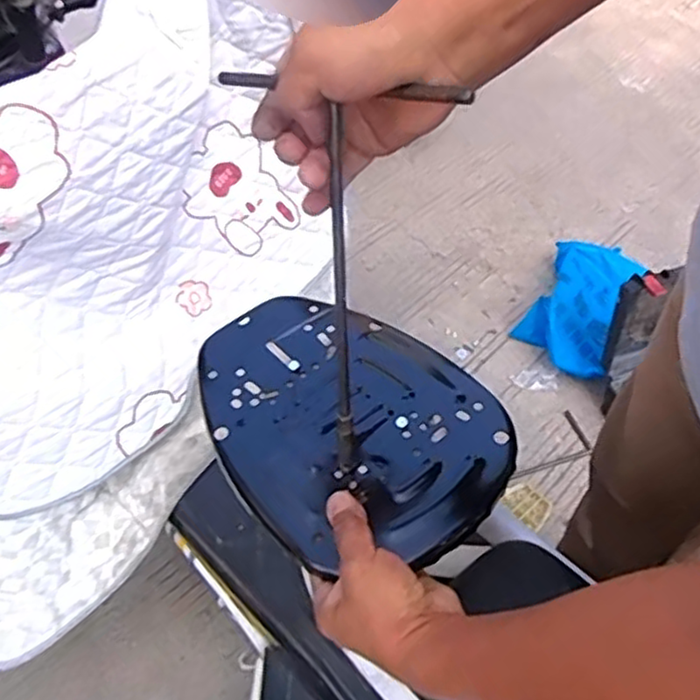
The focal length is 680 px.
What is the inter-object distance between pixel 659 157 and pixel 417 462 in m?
1.724

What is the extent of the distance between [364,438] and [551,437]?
89.0cm

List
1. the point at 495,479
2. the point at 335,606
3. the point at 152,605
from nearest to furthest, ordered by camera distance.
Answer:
the point at 335,606 < the point at 495,479 < the point at 152,605

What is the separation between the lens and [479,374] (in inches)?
58.00

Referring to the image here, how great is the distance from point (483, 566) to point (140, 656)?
75.0cm

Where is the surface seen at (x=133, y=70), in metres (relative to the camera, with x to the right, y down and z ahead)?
(-0.234, -0.302, 0.740)

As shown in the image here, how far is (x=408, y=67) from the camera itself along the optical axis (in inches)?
14.67

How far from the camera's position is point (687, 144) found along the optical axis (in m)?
1.958

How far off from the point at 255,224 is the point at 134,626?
689 mm

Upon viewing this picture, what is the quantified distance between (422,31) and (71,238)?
0.543 m

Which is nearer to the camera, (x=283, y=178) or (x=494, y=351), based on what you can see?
(x=283, y=178)

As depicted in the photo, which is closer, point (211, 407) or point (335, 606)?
point (335, 606)

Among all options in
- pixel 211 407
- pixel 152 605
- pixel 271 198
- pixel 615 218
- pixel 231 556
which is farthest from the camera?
pixel 615 218

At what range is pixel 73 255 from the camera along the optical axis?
799 millimetres

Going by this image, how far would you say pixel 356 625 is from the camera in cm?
46.8

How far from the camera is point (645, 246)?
1.740m

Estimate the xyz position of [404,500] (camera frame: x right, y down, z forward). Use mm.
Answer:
(43, 118, 538)

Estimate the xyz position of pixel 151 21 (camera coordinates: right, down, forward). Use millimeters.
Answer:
(-223, -370, 771)

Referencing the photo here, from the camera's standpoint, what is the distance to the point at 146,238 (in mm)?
852

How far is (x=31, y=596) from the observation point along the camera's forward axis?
0.880 metres

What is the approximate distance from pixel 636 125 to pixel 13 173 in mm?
1807

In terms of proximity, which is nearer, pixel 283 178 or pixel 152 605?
pixel 283 178

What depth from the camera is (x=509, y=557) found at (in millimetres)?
584
